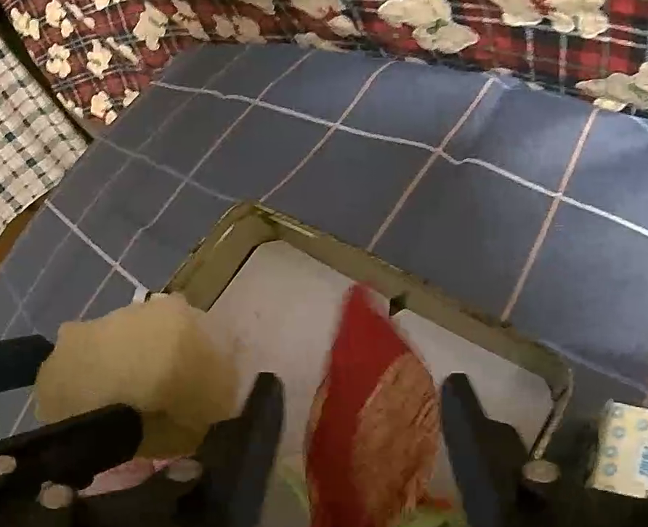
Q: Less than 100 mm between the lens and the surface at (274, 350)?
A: No
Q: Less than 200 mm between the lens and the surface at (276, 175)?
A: No
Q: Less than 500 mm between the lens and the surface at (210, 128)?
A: Yes
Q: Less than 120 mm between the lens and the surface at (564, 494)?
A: Yes
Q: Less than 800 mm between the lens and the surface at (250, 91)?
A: Yes
